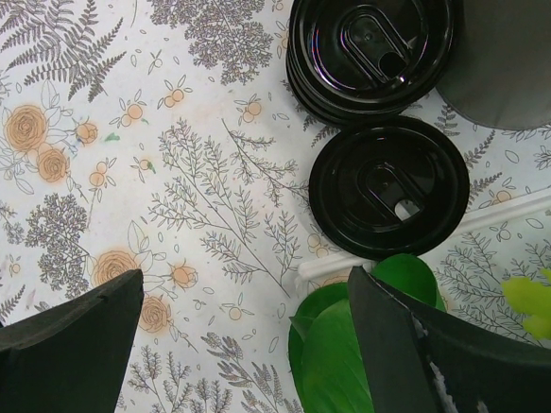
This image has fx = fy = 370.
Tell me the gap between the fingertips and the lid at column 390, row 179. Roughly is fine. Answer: approximately 133 millimetres
